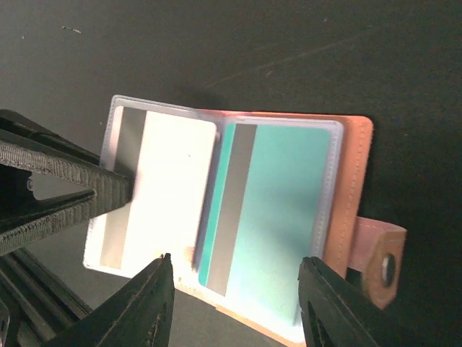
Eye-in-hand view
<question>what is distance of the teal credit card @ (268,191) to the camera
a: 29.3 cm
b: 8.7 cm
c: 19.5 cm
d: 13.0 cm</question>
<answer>d</answer>
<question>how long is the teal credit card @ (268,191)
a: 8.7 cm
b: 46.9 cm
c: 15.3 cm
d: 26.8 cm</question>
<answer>a</answer>
